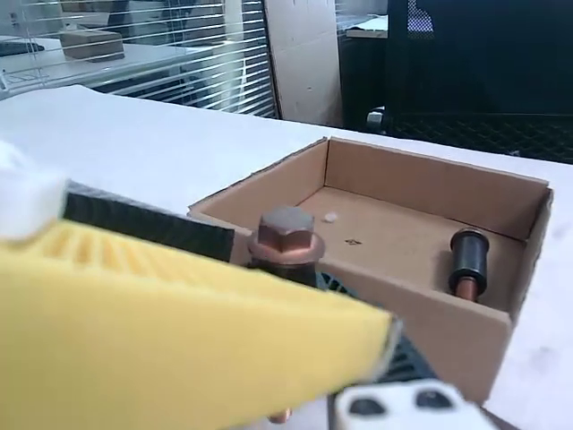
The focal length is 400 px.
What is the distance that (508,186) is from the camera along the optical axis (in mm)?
257

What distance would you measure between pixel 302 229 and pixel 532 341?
0.153 metres

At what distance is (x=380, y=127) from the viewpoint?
2.413 ft

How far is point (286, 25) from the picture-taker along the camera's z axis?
3.526ft

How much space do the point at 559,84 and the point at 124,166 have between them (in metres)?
0.574

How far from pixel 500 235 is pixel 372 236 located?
3.38 inches

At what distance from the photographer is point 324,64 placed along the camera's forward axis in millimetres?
1250

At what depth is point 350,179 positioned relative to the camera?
0.312m

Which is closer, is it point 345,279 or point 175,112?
point 345,279

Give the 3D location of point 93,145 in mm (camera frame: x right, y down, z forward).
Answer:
(-218, -75, 435)

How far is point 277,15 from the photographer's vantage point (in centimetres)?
103.7

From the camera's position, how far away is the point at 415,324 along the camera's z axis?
0.539 feet

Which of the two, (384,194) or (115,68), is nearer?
(384,194)

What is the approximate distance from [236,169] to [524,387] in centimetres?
28.1

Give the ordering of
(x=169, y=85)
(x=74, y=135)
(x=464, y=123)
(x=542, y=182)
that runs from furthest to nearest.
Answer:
(x=169, y=85), (x=464, y=123), (x=74, y=135), (x=542, y=182)

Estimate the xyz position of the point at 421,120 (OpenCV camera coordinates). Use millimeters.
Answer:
(212, -162, 692)

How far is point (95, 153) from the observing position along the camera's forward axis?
416 mm

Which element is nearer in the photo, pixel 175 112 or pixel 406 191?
pixel 406 191

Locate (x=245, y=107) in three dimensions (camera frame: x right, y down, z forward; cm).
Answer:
(-14.3, -30.1, 112.5)

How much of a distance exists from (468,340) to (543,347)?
6.8 cm

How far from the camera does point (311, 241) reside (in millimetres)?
114

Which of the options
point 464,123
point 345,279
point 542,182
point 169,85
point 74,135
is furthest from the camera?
point 169,85

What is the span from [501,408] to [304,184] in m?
0.184
